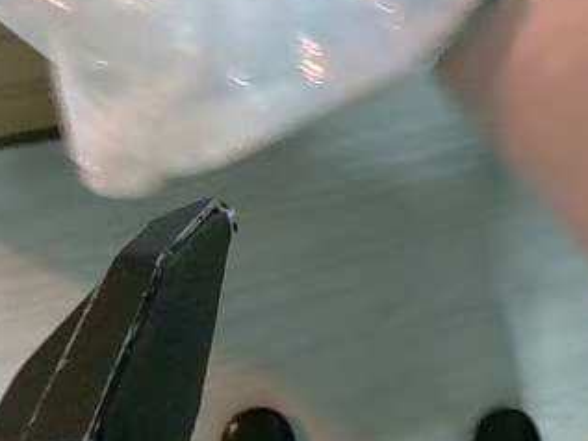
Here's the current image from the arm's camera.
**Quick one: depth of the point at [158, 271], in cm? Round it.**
9 centimeters

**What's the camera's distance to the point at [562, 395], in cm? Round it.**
67 centimeters

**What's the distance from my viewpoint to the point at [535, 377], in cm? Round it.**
67 centimeters

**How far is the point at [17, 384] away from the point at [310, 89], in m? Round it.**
0.13 meters

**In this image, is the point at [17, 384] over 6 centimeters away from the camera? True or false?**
True

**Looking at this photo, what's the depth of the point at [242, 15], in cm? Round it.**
19 centimeters

